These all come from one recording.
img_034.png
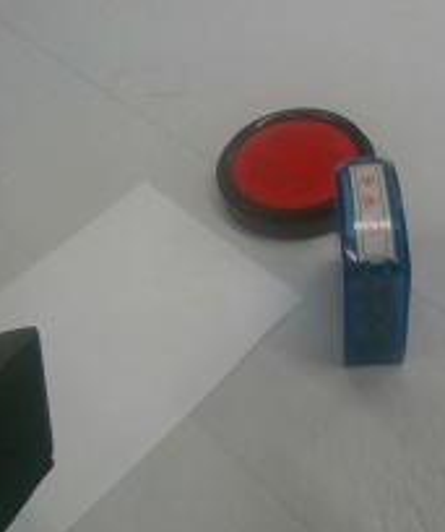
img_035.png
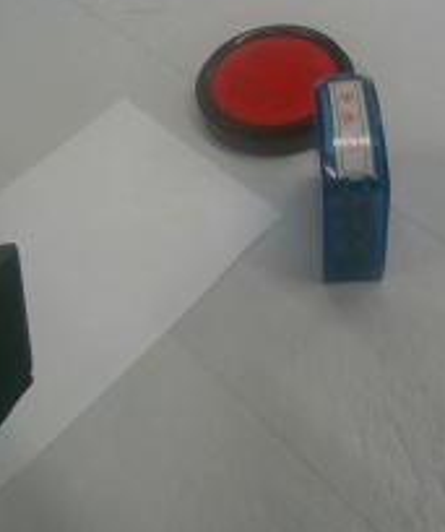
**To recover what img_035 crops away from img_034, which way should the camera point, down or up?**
up

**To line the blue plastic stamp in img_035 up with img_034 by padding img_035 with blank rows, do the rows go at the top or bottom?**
top

